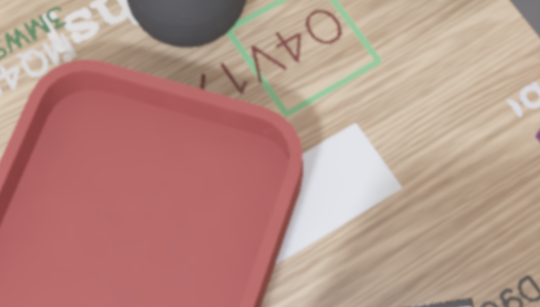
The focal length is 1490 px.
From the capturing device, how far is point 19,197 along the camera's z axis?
78.9cm

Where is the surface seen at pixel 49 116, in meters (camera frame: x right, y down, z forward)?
(-0.119, -0.020, 0.808)

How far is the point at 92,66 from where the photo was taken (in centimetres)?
79.4

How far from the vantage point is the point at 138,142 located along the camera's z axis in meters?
0.80

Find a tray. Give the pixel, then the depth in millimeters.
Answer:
[109, 263], 773 millimeters

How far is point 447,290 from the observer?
76.4 centimetres

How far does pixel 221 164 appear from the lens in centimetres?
79.3

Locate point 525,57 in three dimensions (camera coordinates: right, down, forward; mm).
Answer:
(142, -53, 818)

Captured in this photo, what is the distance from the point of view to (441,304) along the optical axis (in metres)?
0.59

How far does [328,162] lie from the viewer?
795 millimetres

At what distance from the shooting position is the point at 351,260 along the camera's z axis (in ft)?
2.53
